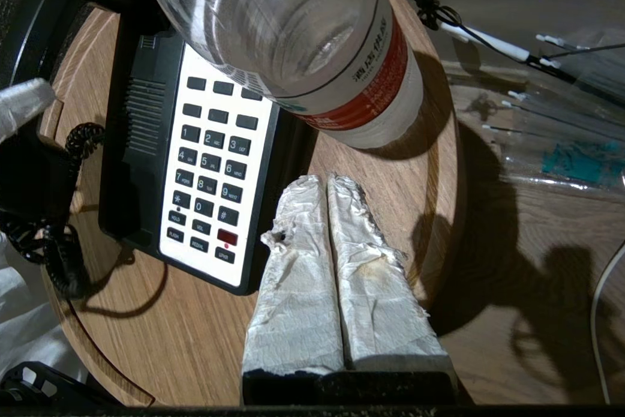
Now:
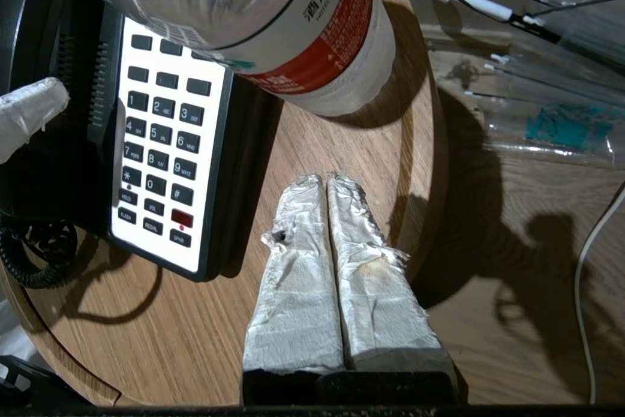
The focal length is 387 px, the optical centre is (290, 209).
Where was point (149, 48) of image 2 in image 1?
[202, 88]
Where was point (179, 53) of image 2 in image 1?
[230, 93]
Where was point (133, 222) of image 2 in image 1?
[180, 240]
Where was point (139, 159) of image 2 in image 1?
[189, 184]
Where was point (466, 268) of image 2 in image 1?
[482, 296]
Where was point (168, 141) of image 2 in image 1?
[217, 169]
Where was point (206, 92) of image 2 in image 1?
[253, 127]
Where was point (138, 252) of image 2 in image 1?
[184, 268]
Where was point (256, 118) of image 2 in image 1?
[296, 151]
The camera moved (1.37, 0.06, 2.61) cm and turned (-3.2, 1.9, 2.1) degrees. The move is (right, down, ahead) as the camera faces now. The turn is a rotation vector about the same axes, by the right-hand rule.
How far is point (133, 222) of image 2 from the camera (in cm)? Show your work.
In image 1: (180, 240)
Lens distortion: small
Without the rotation = (180, 240) rotated by (3.2, -1.9, -2.1) degrees = (167, 223)
Shift in x = 167 - 133 = 34 px
Pixels from centre = 167 - 290 = -123 px
Depth = (focal length * move right - pixels from centre * move ahead) / shift = (387 * 1.37 - (-123) * 2.61) / 34 = (530.19 - (-321.03)) / 34 = 851.22 / 34 = 25.0 cm
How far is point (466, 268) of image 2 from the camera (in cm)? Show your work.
In image 1: (482, 296)
Lens distortion: small
Without the rotation = (482, 296) rotated by (3.2, -1.9, -2.1) degrees = (467, 266)
Shift in y = 266 - 268 = -2 px, too small to triangulate
Depth ≈ 74.6 cm
